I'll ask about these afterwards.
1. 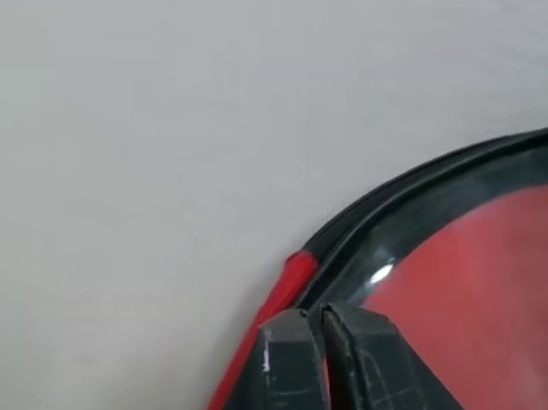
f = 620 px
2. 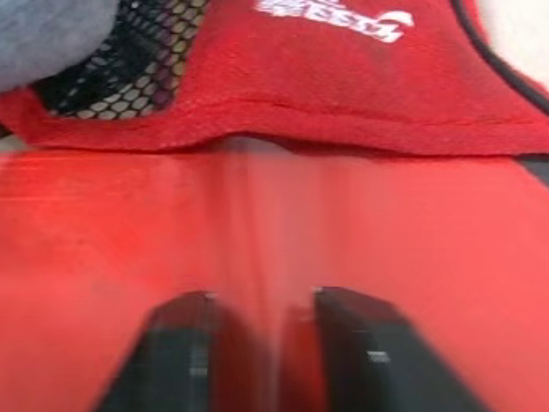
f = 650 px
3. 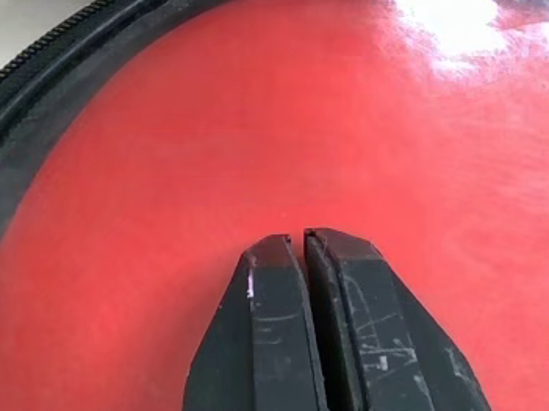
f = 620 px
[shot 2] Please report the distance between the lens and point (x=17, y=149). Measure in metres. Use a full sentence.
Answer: Looking through the camera, point (x=17, y=149) is about 0.116 m away.
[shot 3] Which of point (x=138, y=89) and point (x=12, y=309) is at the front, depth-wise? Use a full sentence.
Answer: From the camera's viewpoint, the closer of point (x=138, y=89) and point (x=12, y=309) is point (x=12, y=309).
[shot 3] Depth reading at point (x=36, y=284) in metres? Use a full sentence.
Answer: Point (x=36, y=284) has a depth from the camera of 0.096 m.
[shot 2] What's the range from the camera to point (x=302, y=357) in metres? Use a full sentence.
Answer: Point (x=302, y=357) appears at a camera distance of 0.101 m.
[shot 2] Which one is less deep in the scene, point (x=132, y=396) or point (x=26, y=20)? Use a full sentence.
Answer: Of the two, point (x=132, y=396) and point (x=26, y=20), the one nearest the camera is point (x=132, y=396).
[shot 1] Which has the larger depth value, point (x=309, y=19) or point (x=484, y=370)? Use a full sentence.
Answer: Looking at point (x=309, y=19) and point (x=484, y=370), the one further back is point (x=309, y=19).
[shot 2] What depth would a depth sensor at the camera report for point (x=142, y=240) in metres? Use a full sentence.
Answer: The camera depth at point (x=142, y=240) is 0.111 m.
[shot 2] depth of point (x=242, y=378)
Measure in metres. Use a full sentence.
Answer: The depth of point (x=242, y=378) is 0.098 m.
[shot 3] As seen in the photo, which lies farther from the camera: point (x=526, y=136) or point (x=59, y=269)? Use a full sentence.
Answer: Of point (x=526, y=136) and point (x=59, y=269), the more remote from the camera is point (x=526, y=136).
